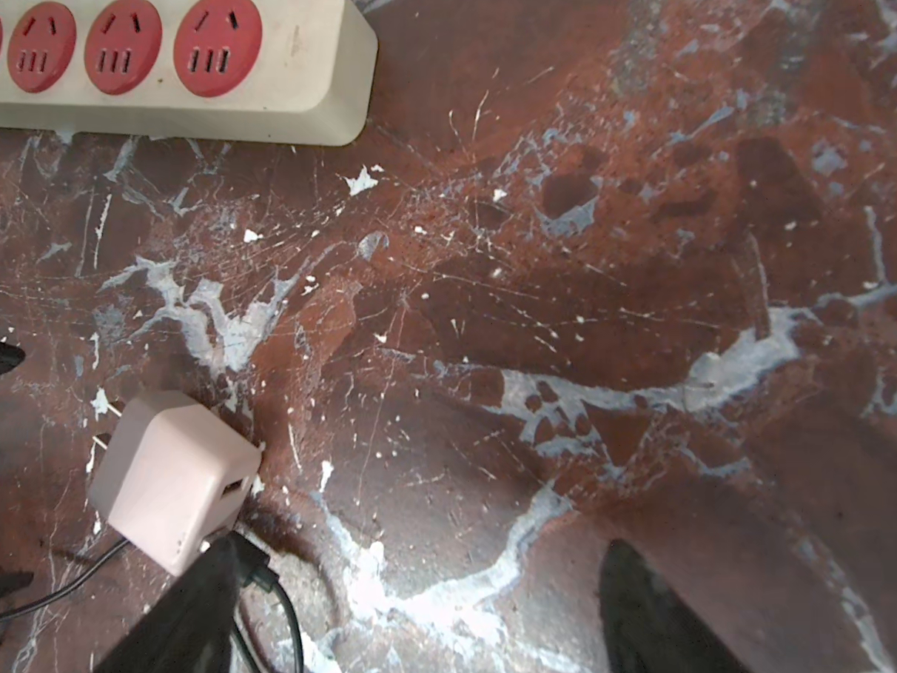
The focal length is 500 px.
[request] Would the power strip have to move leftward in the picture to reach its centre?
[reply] No
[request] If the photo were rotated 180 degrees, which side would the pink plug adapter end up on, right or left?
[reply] Right
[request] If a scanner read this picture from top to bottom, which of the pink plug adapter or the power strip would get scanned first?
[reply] The power strip
